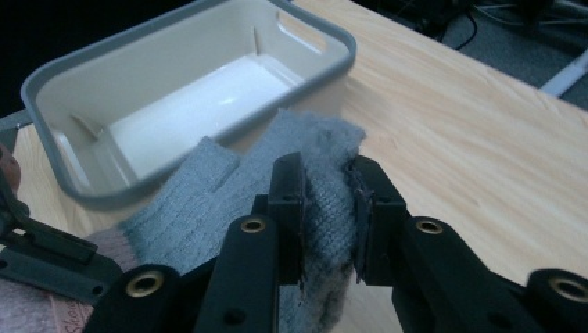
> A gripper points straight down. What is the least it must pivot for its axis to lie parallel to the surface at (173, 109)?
approximately 89°
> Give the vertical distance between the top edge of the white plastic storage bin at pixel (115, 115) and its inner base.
approximately 86 millimeters
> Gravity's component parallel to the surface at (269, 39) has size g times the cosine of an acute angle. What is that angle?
approximately 2°
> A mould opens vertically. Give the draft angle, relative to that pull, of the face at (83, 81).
approximately 5°
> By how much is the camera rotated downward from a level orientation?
approximately 55°
